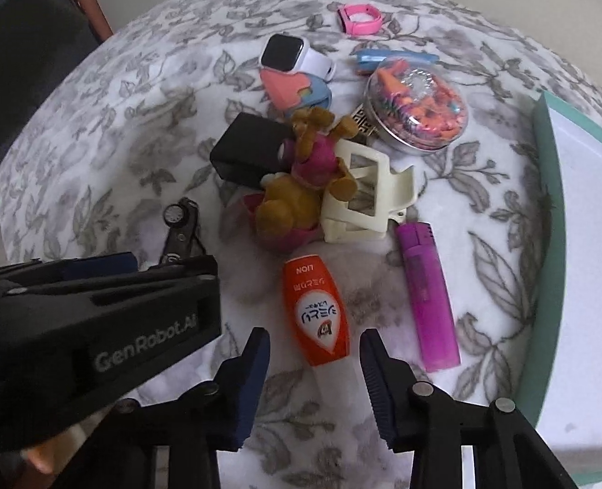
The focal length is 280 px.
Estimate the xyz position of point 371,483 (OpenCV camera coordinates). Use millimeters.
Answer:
(36, 126, 106)

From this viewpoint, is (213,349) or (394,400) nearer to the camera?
(394,400)

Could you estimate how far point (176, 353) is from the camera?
65 mm

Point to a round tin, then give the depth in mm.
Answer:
(417, 107), 141 mm

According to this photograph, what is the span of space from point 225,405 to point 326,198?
0.328ft

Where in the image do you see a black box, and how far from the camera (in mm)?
(252, 151), 157 mm

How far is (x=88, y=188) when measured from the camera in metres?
0.212

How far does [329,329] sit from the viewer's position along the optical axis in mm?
124

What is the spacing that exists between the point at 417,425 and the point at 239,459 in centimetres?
11.2

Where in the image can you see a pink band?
[360,20]

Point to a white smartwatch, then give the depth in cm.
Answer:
(289, 52), 17.9 cm

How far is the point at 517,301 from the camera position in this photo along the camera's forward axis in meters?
0.130

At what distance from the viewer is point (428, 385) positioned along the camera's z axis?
72 mm

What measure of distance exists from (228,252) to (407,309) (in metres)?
0.107

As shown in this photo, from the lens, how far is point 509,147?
16.8 centimetres

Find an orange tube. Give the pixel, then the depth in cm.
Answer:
[316, 309], 12.8 cm

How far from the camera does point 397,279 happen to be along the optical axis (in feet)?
0.480

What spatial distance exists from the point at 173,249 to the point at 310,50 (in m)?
0.169

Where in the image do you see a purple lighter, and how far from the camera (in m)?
[429,300], 0.132 m

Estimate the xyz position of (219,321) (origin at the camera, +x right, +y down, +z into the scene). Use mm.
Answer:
(-26, 24, 85)

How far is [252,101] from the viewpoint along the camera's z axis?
214 mm

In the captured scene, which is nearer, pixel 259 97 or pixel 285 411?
pixel 285 411
